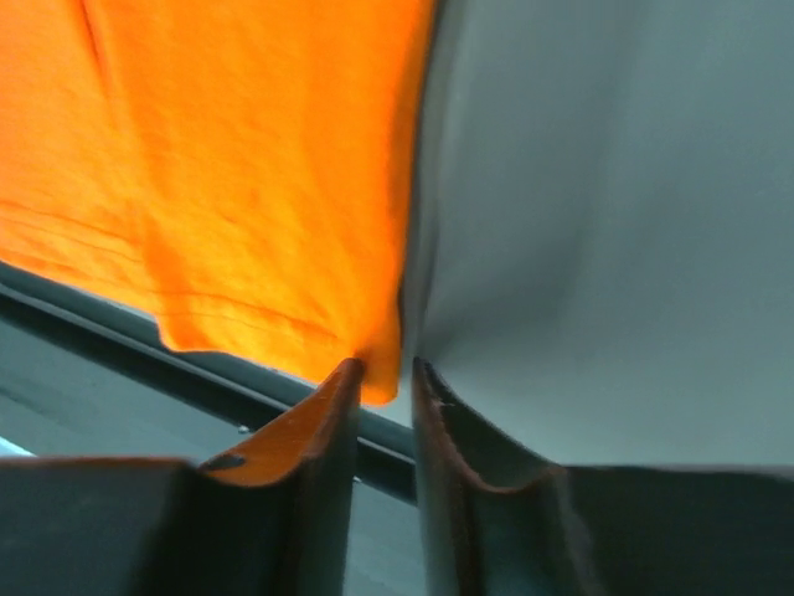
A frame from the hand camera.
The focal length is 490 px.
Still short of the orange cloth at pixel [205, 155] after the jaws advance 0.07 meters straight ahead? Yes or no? No
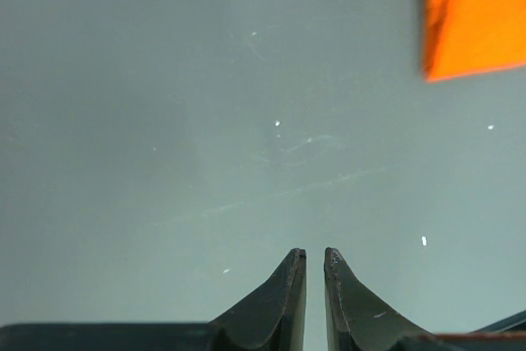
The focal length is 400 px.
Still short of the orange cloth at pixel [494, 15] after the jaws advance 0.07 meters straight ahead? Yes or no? Yes
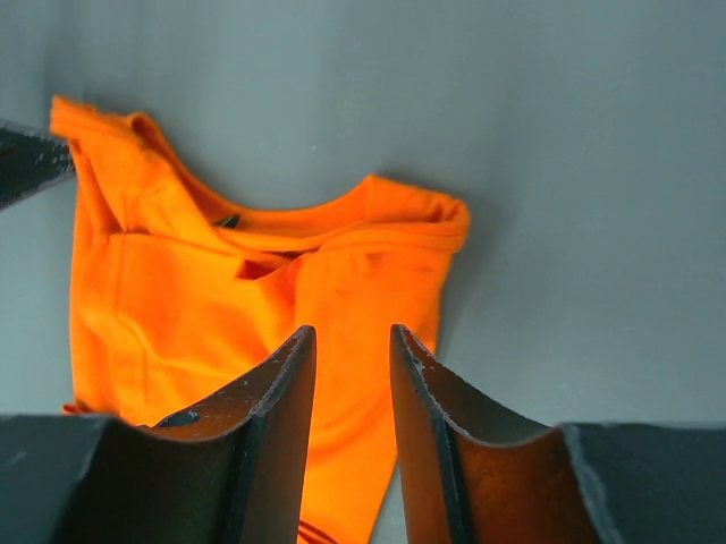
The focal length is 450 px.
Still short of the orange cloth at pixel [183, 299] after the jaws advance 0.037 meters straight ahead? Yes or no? Yes
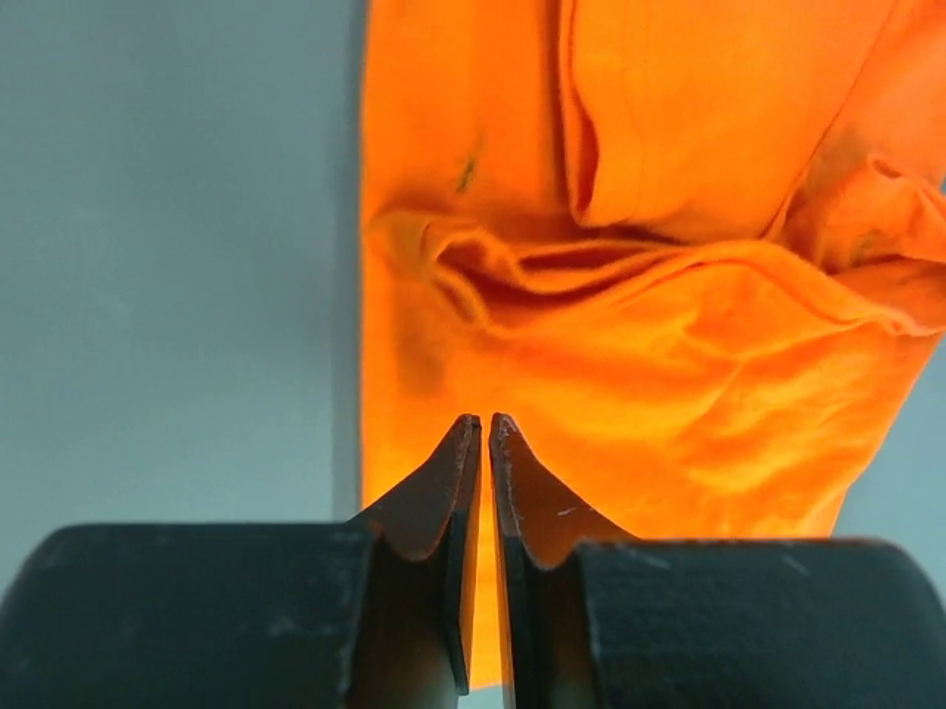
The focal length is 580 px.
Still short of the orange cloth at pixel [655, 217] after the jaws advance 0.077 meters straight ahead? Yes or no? No
